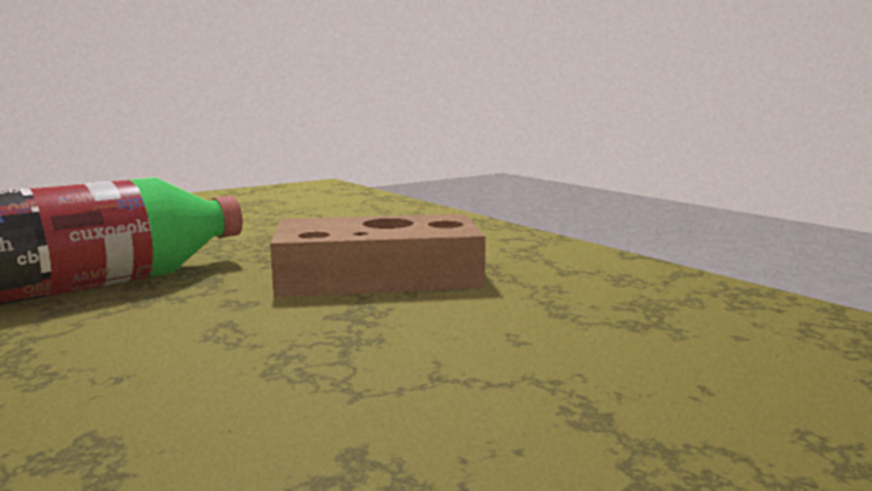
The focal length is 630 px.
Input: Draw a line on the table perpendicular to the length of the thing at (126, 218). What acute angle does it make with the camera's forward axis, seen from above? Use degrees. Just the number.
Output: 41
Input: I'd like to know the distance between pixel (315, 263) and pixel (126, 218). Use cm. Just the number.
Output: 12.0
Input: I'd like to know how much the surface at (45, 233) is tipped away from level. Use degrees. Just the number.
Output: 70
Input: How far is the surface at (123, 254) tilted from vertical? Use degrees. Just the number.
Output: 13
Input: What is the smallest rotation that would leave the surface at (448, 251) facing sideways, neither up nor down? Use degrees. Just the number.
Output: 0
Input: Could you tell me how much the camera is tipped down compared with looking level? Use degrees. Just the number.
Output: 14
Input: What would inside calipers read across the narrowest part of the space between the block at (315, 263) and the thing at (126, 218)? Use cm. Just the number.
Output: 2.9
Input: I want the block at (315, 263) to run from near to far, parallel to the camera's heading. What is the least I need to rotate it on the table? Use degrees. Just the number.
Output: 82
